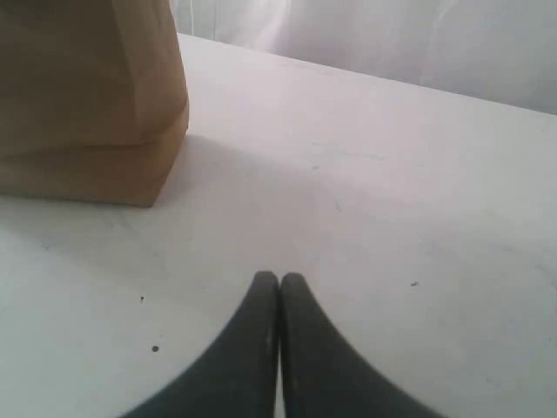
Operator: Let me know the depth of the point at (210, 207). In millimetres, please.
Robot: 398 millimetres
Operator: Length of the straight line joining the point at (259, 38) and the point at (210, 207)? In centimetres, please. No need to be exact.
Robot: 52 centimetres
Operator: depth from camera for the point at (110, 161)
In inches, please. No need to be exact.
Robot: 14 inches
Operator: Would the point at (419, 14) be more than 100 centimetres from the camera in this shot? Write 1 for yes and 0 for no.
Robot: 0
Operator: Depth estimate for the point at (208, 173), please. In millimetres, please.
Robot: 442 millimetres
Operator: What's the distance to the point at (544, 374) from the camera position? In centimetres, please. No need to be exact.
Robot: 29 centimetres
